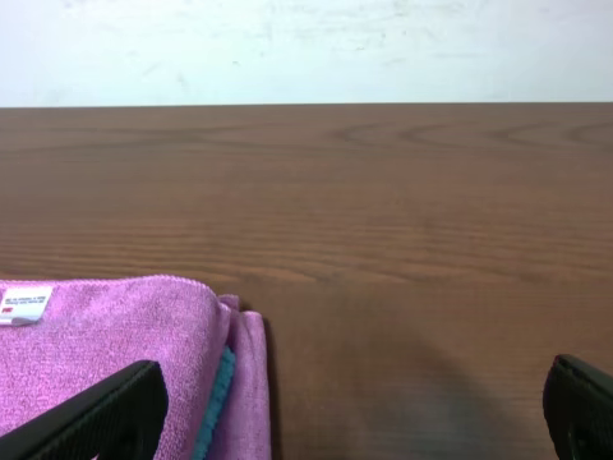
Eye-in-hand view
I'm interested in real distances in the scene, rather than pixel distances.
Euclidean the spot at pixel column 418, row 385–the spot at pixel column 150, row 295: 0.164 metres
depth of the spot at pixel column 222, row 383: 0.220 metres
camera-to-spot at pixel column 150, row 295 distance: 0.216 metres
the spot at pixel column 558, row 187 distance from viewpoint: 0.398 metres
